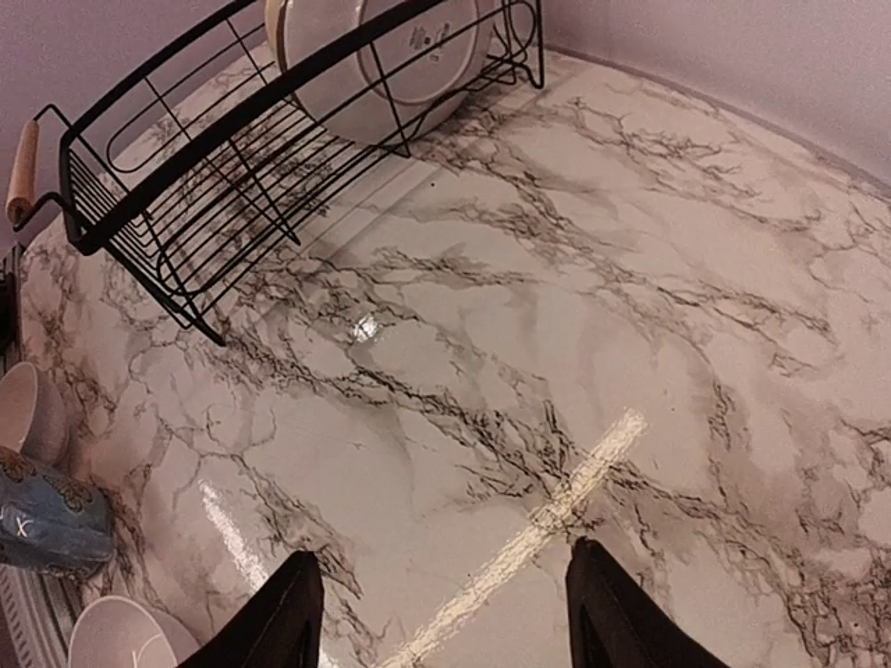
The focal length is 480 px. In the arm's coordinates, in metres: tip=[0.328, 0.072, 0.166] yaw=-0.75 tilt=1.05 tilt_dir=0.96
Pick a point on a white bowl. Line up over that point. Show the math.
White bowl: pixel (119, 633)
Going straight down, the gripper lands at: (509, 589)
Gap right in the image ≈ -0.249 m
Gap up in the image ≈ -0.054 m
Image right, in the arm's axes = (cos(yaw), sin(yaw)) = (cos(-0.75), sin(-0.75)) = (0.732, -0.682)
Image up, in the arm's axes = (-sin(yaw), cos(yaw)) = (0.682, 0.732)
Move = gap right × image right + gap up × image up = -0.249 × (0.732, -0.682) + (-0.054) × (0.682, 0.732) = (-0.219, 0.130) m
Goal = tip + move = (0.328, 0.072) + (-0.219, 0.130) = (0.109, 0.202) m
Length of the move = √((-0.219)² + 0.130²) = 0.255 m
Already lined up (within 0.02 m)? 0.255 ≥ 0.02, so no
